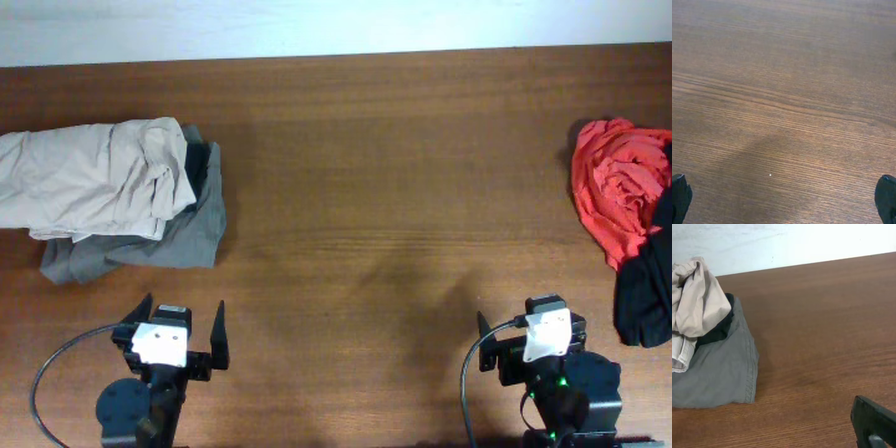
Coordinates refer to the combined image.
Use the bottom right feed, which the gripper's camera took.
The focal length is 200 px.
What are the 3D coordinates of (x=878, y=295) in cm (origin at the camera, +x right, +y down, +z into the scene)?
(20.5, -8.8, 47.5)

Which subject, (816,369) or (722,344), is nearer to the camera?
(722,344)

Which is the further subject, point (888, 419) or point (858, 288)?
point (858, 288)

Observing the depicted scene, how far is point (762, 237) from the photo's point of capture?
21.58 inches

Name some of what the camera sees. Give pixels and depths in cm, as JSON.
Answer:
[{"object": "grey garment", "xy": [711, 373], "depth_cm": 23.4}]

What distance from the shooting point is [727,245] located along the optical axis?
53.5 centimetres

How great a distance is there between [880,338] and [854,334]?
40 mm

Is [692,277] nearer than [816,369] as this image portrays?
Yes

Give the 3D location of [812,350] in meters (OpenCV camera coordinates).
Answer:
(0.045, 0.024, 0.340)

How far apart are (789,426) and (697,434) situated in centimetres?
11.1

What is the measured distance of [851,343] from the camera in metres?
0.353

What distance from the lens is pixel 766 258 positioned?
58.6 centimetres

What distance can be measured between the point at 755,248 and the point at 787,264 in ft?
0.361

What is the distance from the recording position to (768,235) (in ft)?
1.803

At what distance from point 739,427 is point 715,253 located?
47.3cm

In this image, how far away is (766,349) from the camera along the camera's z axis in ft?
1.120

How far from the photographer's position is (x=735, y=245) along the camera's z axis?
0.541 m

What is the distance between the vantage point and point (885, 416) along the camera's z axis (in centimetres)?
7.8
